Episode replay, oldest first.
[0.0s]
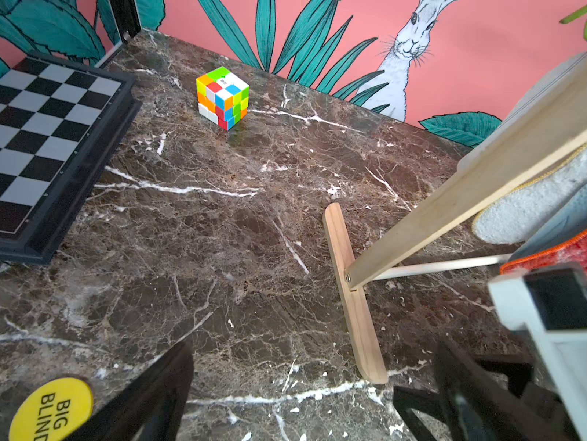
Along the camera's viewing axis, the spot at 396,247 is 0.229 m out.
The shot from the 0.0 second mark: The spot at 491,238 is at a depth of 0.381 m.
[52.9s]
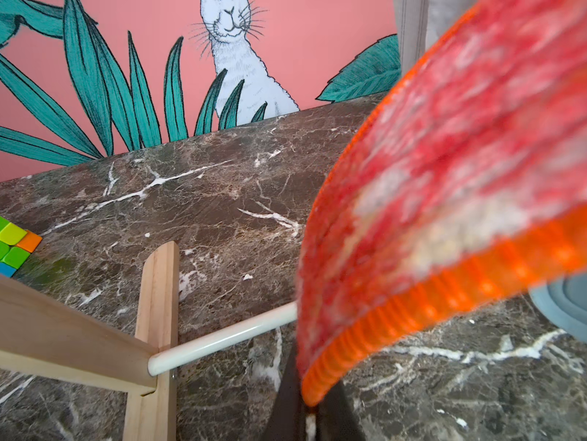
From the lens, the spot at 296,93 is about 0.422 m away.
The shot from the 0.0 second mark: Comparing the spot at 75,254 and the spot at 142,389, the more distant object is the spot at 75,254.
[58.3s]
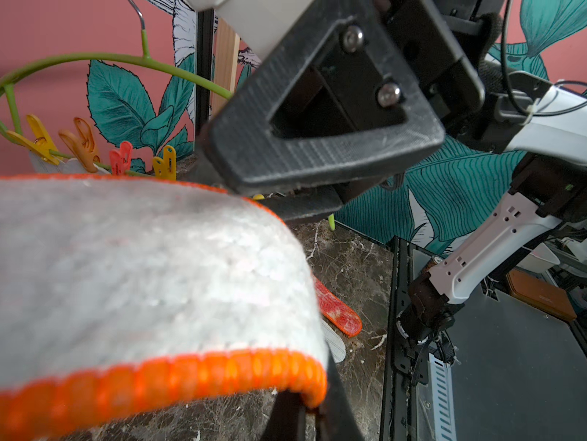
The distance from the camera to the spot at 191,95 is 0.776 m.
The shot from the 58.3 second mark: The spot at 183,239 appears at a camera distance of 0.055 m.
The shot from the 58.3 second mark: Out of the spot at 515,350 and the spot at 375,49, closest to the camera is the spot at 375,49.
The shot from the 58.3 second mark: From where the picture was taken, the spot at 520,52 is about 0.518 m away.
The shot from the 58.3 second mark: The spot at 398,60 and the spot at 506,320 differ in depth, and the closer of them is the spot at 398,60.
